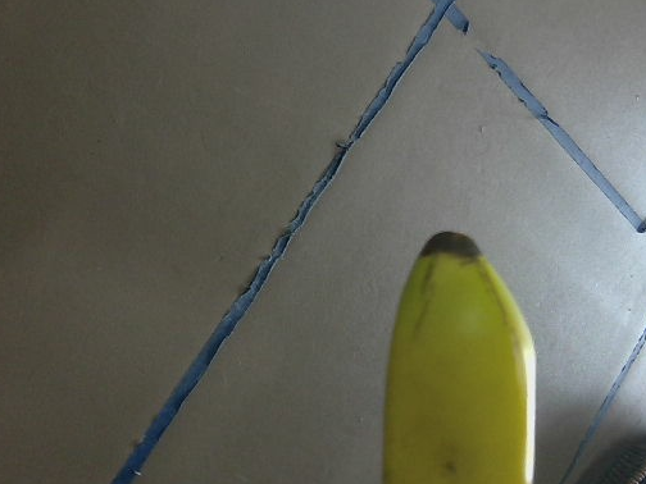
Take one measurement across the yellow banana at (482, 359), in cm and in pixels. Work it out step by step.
Actual size: about 3.2 cm
Endpoints: (390, 358), (535, 361)
Size in pixels = sqrt((535 - 390)^2 + (361 - 358)^2) = 145 px
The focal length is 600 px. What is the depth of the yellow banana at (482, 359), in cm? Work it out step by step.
Depth = focal length * actual size / size in pixels = 600 * 3.2 / 145 = 13.2 cm
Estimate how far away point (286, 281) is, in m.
0.357
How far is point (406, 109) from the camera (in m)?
0.375
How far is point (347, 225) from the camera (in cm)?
37.1
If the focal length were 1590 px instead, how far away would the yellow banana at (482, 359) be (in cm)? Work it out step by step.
Depth = focal length * actual size / size in pixels = 1590 * 3.2 / 145 = 35.1 cm
